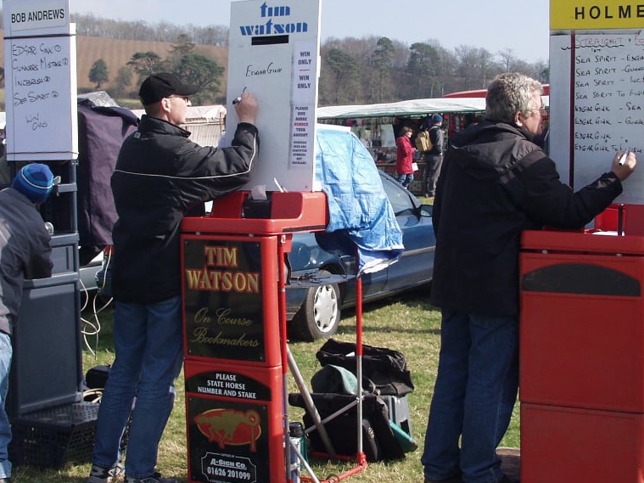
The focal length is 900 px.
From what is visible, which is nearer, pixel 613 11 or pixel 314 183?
pixel 613 11

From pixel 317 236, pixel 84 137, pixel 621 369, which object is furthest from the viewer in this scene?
pixel 84 137

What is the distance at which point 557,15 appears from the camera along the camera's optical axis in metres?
3.98

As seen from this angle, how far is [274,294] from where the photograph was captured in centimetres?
438

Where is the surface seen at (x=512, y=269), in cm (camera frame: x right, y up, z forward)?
(79, -12, 375)

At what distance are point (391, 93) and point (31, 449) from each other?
3705cm

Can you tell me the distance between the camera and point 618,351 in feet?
11.7

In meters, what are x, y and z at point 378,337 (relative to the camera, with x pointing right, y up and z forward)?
(0.51, -0.87, 8.29)

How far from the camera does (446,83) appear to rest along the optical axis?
45.7 m

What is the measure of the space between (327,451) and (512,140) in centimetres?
228

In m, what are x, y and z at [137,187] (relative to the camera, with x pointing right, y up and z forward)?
(-0.92, 0.27, 4.52)

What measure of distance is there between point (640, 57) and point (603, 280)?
1008 mm

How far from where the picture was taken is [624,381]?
3.55 metres

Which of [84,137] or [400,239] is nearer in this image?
[400,239]

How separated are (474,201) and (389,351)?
7.08 ft

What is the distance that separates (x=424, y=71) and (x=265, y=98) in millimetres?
41758

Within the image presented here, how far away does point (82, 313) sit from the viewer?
9.37m

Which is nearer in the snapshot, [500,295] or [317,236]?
[500,295]

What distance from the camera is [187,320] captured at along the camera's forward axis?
15.1 ft

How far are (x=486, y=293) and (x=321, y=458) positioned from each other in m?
1.90

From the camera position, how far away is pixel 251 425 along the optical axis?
14.8ft

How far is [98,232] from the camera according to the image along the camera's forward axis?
22.5 feet

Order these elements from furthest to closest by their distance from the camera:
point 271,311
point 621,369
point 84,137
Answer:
point 84,137, point 271,311, point 621,369
